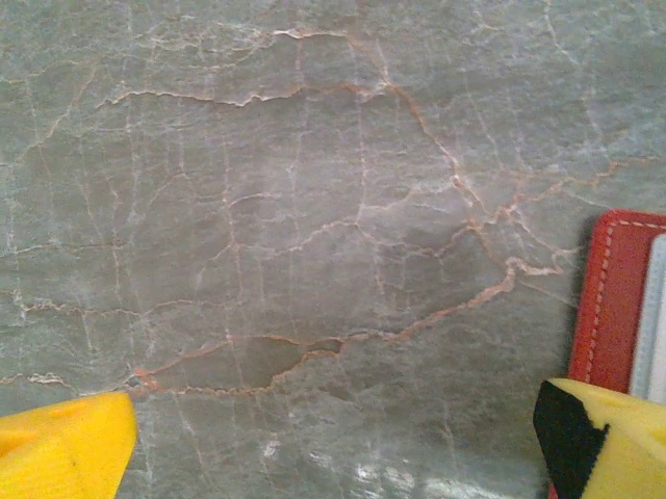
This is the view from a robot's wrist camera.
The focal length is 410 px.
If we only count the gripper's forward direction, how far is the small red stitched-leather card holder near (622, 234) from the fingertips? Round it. It's 0.03m.
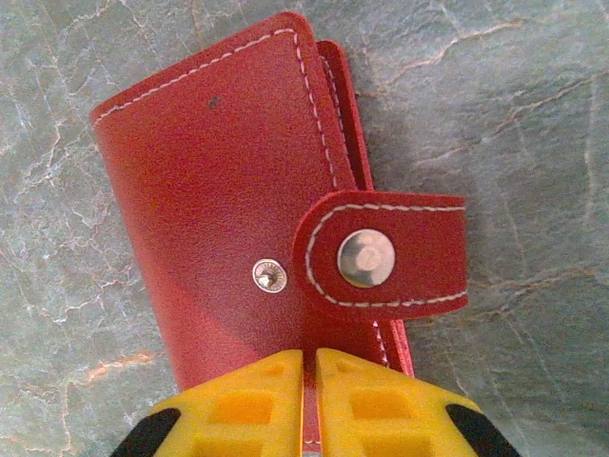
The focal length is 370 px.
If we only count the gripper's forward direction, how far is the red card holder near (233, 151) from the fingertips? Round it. It's 0.01m.
